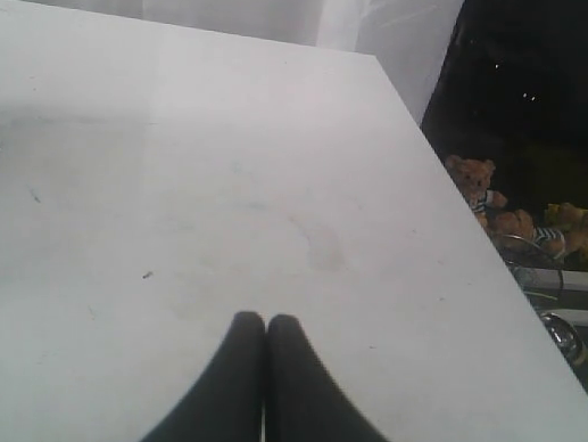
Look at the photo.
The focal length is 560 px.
Estimate depth: the point at 520,119.
A. 112.9 cm
B. 240.4 cm
Answer: B
What is the distance between the point at 139,26 and the point at 526,87, measured point to point?
A. 143.2 cm
B. 236.0 cm
Answer: B
I need to know: is the point at 100,108 over 60 cm from the camera?
A. No
B. Yes
Answer: A
how far apart the point at 108,187 and the point at 60,374
A. 73.8 cm
B. 7.5 cm
C. 34.5 cm
D. 16.1 cm
Answer: D
Going by depth from the camera, is the point at 60,374 the nearer one relative to the point at 108,187?
A. Yes
B. No
Answer: A
what is distance of the point at 526,87 to the camera
A. 426.6 cm
B. 262.6 cm
C. 693.2 cm
D. 161.6 cm
Answer: B
Do you think the point at 139,26 or the point at 237,262 is closer to the camera?
A. the point at 237,262
B. the point at 139,26
Answer: A
